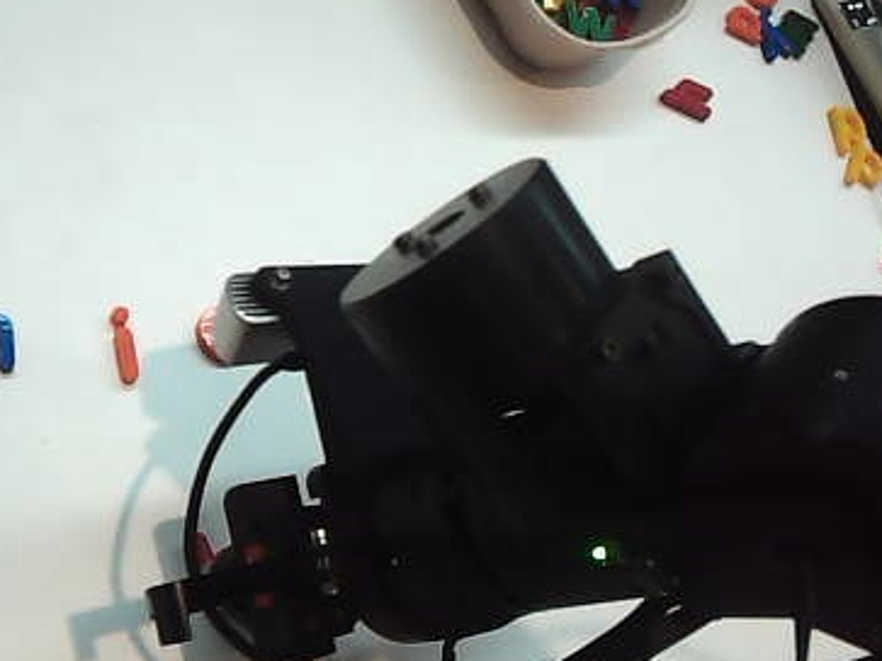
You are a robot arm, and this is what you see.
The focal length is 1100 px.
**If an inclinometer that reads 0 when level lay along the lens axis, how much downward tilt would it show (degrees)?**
54

